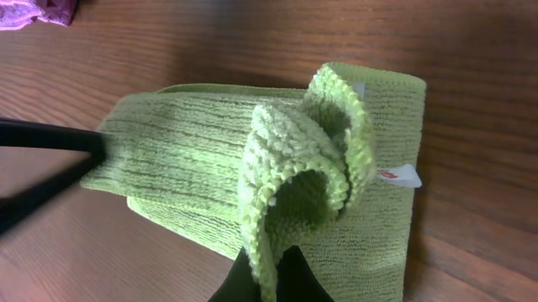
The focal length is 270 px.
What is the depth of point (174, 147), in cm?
13.7
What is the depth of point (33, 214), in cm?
12.6
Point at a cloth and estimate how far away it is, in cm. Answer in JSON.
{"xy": [273, 152], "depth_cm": 7.3}
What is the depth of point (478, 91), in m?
0.123
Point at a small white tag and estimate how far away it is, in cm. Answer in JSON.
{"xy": [400, 176], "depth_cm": 11.6}
